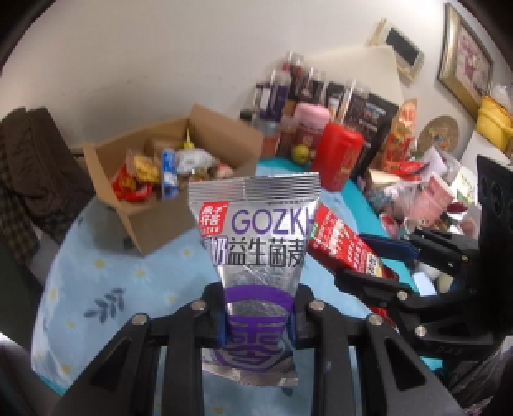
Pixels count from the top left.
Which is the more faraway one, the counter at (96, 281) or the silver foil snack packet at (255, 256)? counter
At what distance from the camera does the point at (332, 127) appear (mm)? 373
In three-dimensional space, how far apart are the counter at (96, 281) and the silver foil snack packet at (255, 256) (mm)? 241
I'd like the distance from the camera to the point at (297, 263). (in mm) 76
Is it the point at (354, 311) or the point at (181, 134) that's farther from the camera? point at (181, 134)
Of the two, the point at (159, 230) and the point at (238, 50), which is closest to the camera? point at (159, 230)
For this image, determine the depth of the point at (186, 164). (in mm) 328
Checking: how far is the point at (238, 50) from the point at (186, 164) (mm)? 429
